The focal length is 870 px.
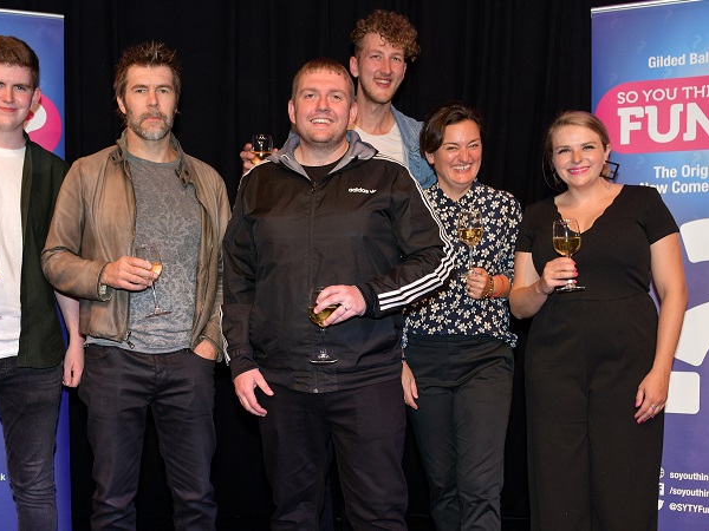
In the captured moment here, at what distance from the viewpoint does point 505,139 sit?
476 centimetres

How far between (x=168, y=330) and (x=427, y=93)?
233 cm

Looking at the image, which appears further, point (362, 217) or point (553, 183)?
point (553, 183)

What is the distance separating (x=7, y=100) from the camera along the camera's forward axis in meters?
3.21

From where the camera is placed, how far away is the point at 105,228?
3162mm

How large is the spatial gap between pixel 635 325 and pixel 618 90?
4.94 feet

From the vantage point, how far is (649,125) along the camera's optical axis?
412 cm

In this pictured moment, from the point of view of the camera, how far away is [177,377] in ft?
10.3

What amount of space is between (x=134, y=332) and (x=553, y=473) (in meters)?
1.60

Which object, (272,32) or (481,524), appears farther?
(272,32)

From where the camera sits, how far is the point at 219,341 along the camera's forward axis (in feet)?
10.5

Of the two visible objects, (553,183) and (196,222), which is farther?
(553,183)

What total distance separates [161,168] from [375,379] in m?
1.17

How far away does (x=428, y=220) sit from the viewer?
9.74 feet

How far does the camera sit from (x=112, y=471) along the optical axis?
309 cm

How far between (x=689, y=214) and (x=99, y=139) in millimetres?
3144

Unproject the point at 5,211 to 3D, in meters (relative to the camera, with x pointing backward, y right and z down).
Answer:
(-3.24, -1.31, -0.20)

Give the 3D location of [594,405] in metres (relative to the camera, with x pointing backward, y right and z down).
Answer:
(-3.13, 0.85, 0.50)

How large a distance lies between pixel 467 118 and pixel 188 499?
6.01ft

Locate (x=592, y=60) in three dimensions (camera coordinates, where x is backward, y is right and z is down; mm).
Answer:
(-4261, 1151, -992)

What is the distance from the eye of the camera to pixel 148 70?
3.23 m
